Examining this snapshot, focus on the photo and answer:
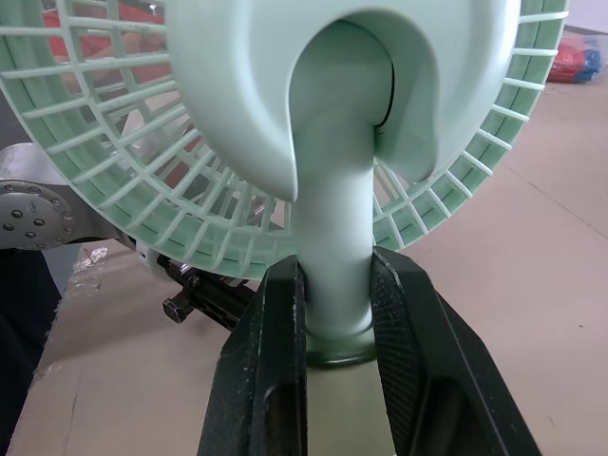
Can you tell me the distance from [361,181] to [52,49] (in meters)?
0.077

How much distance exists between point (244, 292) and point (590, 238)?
0.246 metres

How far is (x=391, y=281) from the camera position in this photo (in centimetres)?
7.4

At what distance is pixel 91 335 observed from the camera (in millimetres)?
244

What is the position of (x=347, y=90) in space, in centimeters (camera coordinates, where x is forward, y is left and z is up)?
(6.3, -0.7, 2.3)

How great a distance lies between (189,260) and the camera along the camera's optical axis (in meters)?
0.106

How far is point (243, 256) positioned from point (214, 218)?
0.014 meters

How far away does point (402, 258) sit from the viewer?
0.081 m

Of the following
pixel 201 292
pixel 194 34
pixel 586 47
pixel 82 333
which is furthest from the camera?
pixel 586 47

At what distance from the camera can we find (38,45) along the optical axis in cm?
8.3

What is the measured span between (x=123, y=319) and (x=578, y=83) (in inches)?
23.44

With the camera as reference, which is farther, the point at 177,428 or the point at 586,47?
the point at 586,47

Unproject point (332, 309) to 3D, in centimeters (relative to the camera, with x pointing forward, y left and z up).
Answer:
(8.9, -0.6, -1.9)

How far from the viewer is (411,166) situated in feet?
0.212

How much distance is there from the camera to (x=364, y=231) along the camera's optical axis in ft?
0.266

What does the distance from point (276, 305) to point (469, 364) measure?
34 millimetres

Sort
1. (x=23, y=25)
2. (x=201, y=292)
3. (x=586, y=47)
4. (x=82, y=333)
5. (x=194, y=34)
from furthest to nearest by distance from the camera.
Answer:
(x=586, y=47) > (x=82, y=333) > (x=201, y=292) > (x=23, y=25) > (x=194, y=34)

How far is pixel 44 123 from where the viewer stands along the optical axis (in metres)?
0.088

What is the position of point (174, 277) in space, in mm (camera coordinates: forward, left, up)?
(197, 69, -26)

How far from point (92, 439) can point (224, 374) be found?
0.586ft

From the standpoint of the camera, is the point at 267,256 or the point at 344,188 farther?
the point at 267,256

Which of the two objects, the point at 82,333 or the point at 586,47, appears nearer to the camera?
the point at 82,333

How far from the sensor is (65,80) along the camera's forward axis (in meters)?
0.088
